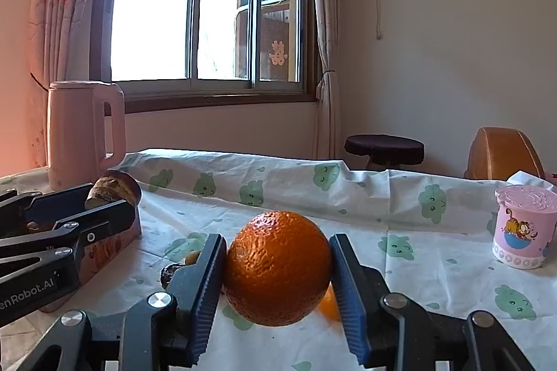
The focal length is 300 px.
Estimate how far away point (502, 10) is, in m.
1.662
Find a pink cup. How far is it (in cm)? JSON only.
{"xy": [528, 218], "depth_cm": 25.4}
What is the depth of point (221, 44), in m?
1.796
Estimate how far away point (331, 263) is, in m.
0.103
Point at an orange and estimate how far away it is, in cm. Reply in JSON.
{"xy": [277, 267], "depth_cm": 9.4}
